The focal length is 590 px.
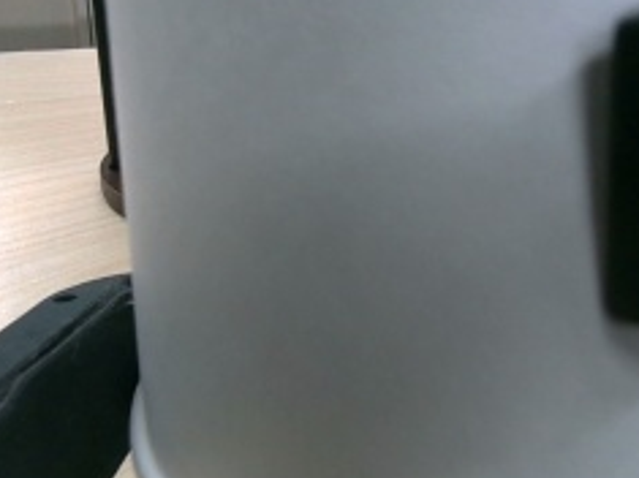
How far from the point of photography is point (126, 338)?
0.083 meters

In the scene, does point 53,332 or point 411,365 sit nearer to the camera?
point 411,365

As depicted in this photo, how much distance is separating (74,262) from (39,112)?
18.5 centimetres

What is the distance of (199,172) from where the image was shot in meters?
0.057

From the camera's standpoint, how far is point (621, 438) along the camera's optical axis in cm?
5.4

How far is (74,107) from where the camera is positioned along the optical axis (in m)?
0.417

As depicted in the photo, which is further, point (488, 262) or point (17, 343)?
point (17, 343)

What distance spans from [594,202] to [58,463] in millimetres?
65

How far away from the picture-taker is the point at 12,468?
6.5 cm

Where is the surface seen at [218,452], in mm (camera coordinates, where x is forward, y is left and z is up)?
(63, 10, -22)

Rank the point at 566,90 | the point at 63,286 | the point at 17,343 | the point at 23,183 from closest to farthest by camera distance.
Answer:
the point at 566,90
the point at 17,343
the point at 63,286
the point at 23,183

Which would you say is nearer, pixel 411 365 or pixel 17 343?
pixel 411 365

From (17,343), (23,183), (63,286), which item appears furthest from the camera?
(23,183)

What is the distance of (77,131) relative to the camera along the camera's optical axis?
15.04 inches

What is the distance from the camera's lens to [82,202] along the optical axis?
1.007ft

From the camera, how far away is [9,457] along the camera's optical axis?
0.213 feet

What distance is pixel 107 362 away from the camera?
0.260 ft

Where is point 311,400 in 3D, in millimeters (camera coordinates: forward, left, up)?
(56, 1, -15)

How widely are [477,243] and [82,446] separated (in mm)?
55

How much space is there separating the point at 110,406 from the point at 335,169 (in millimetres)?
49

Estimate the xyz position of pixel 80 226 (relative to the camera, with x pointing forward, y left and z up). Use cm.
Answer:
(28.7, 11.0, 0.6)

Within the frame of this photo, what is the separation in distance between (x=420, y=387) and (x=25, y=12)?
1.807 m
